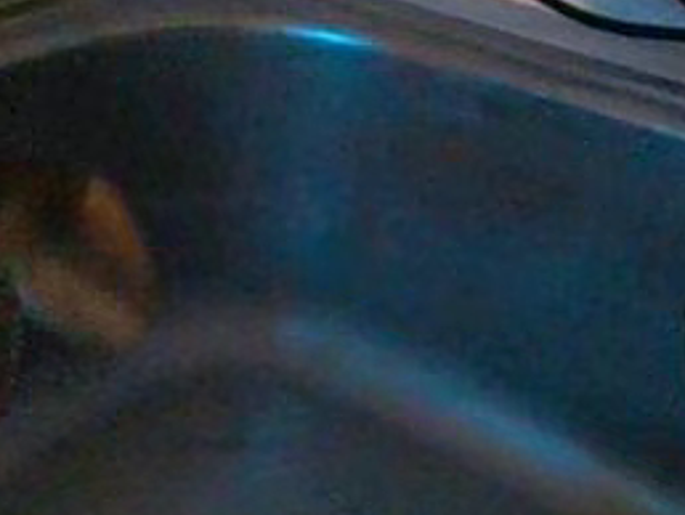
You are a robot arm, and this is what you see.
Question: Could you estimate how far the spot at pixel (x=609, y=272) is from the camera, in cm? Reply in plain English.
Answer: Maybe 43.3 cm.

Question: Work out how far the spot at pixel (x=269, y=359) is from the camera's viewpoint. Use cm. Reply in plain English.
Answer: It's about 50.0 cm away.

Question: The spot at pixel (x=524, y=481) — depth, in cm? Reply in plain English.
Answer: Maybe 46.2 cm.

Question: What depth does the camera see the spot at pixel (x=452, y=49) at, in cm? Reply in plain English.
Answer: Somewhere near 44.8 cm.

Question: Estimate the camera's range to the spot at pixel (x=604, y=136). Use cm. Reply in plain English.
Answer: Its depth is about 41.7 cm.

